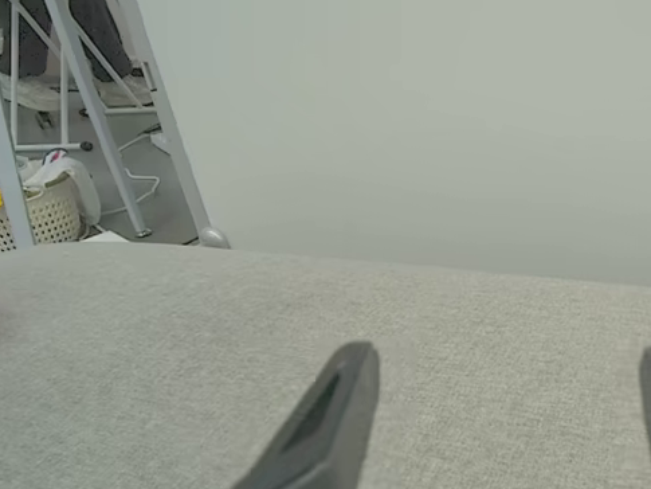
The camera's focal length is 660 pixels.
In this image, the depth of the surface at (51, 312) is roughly 48.2 centimetres.
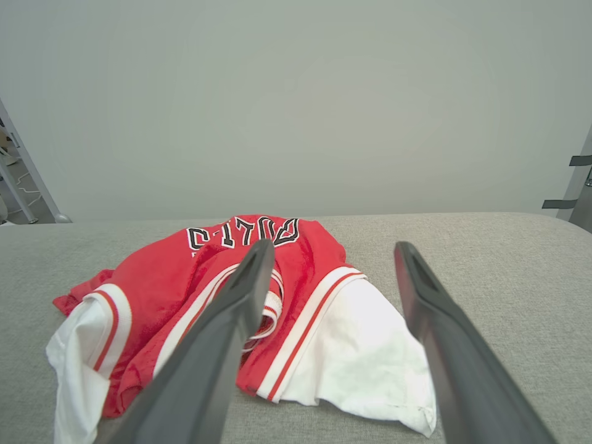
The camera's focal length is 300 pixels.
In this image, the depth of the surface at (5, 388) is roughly 23.3 centimetres.
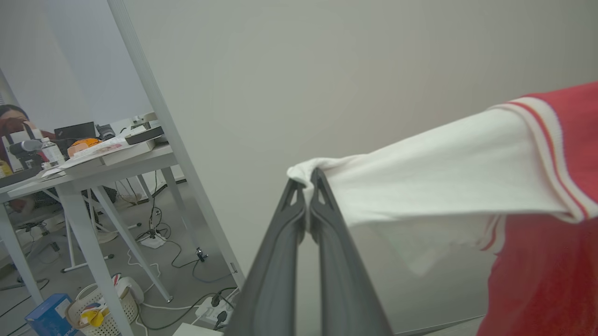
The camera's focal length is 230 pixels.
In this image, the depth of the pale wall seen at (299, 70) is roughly 37.6 centimetres.
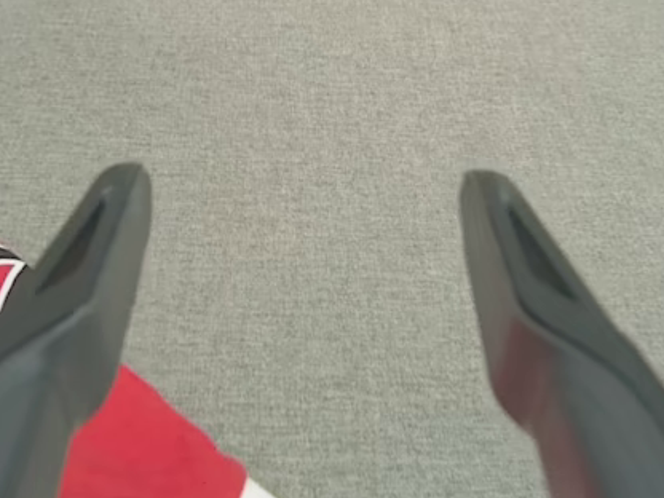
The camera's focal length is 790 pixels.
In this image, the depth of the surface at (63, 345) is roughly 8.1 centimetres.
